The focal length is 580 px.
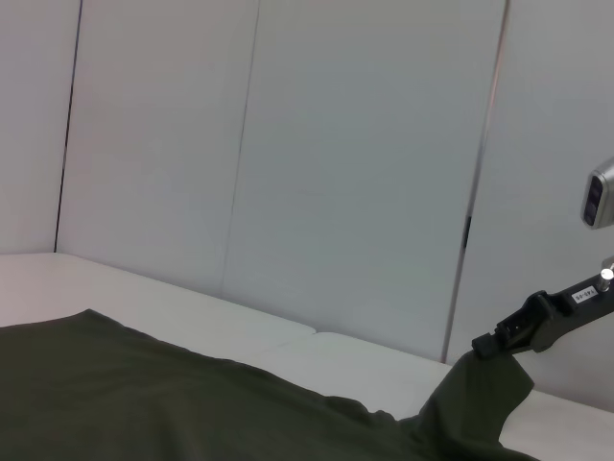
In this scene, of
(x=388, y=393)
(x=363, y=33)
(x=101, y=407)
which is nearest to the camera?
(x=101, y=407)

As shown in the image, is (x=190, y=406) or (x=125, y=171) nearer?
(x=190, y=406)

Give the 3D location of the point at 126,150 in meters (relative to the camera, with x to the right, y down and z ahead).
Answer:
(-0.324, -0.157, 1.092)

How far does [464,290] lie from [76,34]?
0.861 m

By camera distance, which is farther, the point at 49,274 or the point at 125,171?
the point at 125,171

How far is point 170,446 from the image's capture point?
0.450 meters

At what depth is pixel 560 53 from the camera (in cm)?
74.9

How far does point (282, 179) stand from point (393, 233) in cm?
20.8

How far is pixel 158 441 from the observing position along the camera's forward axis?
0.457m

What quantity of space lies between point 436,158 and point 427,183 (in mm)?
37

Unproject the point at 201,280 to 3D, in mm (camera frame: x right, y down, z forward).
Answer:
(-173, 81, 1024)

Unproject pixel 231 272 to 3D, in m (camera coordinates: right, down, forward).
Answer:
(-0.117, 0.064, 0.995)

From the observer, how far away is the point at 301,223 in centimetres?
92.9

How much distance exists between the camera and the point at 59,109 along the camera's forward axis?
1123mm

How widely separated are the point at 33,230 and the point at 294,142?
0.548m

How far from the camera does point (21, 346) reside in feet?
2.044

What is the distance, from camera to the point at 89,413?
492mm

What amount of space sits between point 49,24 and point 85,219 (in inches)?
14.21

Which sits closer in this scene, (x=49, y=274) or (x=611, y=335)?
(x=611, y=335)

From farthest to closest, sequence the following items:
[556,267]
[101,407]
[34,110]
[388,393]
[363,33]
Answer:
[34,110] > [363,33] > [556,267] > [388,393] > [101,407]

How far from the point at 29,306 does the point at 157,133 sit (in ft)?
1.347

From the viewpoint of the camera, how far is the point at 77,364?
23.42 inches

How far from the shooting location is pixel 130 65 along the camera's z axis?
1.080 m
